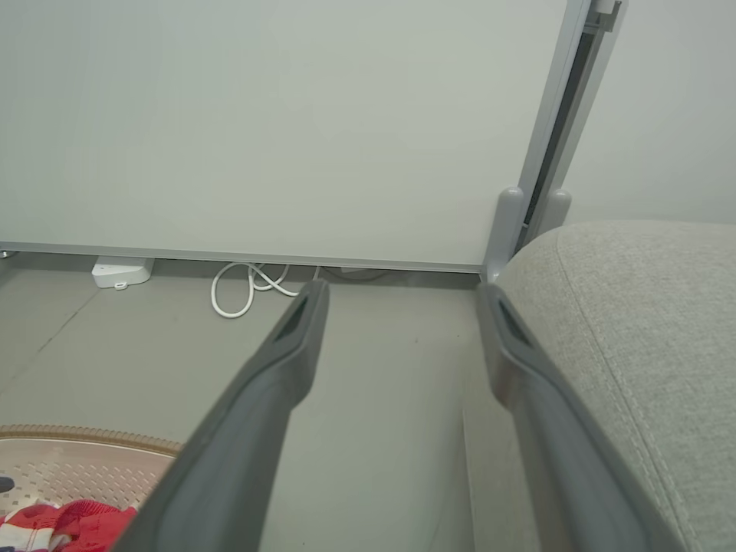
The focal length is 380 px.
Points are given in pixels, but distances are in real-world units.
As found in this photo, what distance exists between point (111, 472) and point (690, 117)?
843mm

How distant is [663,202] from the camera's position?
1.866ft

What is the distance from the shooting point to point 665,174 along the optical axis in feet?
1.77

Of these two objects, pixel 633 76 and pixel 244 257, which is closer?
pixel 633 76

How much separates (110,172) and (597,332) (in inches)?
27.95

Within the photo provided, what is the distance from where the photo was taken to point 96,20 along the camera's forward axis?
48.5 centimetres

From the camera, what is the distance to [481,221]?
2.057ft

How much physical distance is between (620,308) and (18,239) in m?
0.95

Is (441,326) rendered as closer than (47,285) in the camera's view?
Yes

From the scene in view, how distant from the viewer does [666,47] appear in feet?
1.43

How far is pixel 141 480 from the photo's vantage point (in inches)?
15.29

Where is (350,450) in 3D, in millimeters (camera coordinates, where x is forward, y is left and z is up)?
(507, 23, -235)

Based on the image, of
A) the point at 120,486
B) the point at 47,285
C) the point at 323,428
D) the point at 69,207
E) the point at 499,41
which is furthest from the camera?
the point at 47,285

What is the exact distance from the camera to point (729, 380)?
167 mm

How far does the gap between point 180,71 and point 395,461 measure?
597 millimetres

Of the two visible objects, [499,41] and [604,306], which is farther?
[499,41]

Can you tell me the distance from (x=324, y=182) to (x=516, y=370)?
56.6 cm

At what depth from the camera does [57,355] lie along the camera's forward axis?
2.058 feet

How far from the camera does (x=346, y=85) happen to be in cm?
50.9

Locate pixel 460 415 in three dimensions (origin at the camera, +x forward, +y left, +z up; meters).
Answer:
(0.542, -0.136, -0.206)

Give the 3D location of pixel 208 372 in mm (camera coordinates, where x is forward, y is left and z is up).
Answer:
(604, 247, -149)

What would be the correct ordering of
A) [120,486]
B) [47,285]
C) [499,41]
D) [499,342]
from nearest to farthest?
[499,342]
[120,486]
[499,41]
[47,285]

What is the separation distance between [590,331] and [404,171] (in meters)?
0.42
